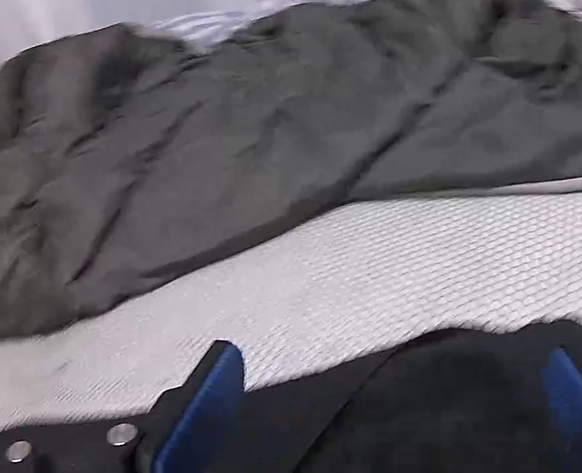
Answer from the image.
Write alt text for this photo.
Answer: Wrinkled dark fabric on a light, textured surface, seen from above a gripper.
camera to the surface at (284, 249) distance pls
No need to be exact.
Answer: roughly 45 centimeters
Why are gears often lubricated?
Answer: Lubrication reduces friction and wear between the gear teeth.
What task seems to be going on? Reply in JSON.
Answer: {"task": "possibly handling or folding cloth", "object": "dark grey fabric", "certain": false}
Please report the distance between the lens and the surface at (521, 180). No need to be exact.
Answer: roughly 36 centimeters
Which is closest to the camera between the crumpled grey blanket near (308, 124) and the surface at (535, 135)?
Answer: the surface at (535, 135)
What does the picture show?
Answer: A crumpled dark grey cloth lies on a pale textured surface, with a black gripper with blue finger pads at the bottom edge.
